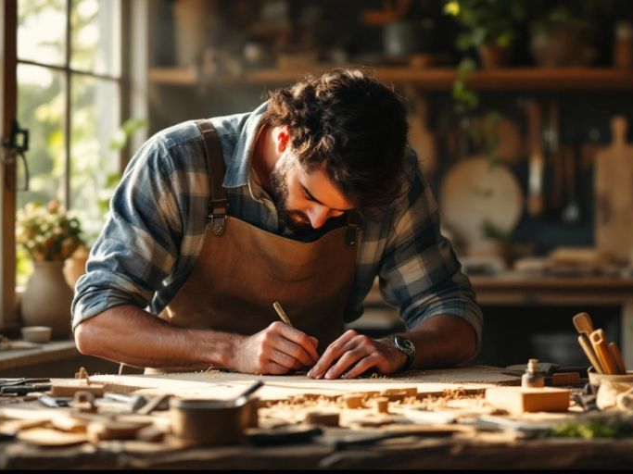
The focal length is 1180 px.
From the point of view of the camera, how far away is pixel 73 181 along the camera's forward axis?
17.8 feet

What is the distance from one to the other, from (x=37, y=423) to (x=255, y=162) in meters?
1.30

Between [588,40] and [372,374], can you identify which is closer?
[372,374]

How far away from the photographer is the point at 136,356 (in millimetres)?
2980

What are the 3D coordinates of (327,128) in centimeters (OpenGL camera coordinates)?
(3, 26, -283)

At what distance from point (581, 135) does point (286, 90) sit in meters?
3.97

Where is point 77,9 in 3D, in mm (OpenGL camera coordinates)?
(-1085, 1033, -5374)

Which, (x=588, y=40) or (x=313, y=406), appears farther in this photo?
(x=588, y=40)

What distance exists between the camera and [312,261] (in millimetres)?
3307

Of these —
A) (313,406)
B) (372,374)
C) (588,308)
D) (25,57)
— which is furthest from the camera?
(588,308)

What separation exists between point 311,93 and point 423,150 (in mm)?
3822

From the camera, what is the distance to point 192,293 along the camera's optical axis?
3323 millimetres

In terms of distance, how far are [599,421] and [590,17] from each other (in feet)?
15.5

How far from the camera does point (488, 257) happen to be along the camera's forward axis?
6.45 meters

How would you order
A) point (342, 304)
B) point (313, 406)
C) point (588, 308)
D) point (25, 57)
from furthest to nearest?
point (588, 308) → point (25, 57) → point (342, 304) → point (313, 406)

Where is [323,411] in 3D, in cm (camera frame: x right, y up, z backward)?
(1, -32, -217)

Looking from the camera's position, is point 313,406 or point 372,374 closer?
point 313,406

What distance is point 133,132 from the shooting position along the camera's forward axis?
234 inches

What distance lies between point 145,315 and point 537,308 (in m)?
3.84

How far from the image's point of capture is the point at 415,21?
6.50m

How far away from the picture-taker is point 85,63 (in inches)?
216

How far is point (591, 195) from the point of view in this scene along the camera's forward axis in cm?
673

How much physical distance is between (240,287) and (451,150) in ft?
12.1
